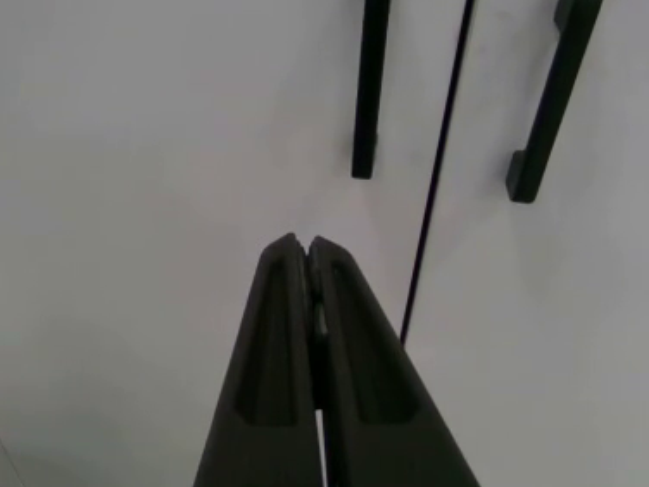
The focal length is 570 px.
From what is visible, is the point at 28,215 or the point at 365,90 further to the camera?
the point at 28,215

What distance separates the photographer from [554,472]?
43.7cm

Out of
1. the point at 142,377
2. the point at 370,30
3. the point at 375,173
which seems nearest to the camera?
the point at 370,30

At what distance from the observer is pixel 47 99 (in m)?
0.305

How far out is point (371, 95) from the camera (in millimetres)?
255

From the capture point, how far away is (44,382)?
0.476 metres

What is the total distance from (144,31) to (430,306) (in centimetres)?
22.5

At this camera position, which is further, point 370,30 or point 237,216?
point 237,216

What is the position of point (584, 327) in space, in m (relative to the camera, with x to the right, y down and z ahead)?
(0.152, 0.050, 0.346)

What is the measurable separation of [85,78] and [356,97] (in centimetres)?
14.9

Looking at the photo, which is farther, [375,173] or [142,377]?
[142,377]

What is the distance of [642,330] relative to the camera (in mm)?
342

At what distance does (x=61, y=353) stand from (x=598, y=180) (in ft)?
1.326

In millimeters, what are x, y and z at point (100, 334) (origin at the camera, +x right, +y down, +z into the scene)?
(-176, 72, 425)

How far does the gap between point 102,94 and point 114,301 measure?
163mm

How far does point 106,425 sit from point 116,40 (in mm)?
371

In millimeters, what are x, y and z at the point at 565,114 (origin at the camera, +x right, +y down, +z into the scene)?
(108, -58, 270)

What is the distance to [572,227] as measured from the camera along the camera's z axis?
30.6cm

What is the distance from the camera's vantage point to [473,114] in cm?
27.7

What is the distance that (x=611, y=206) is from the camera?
0.971 ft

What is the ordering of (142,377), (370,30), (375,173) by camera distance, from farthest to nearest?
(142,377) > (375,173) > (370,30)

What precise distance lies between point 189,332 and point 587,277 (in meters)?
0.265

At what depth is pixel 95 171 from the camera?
0.331 m
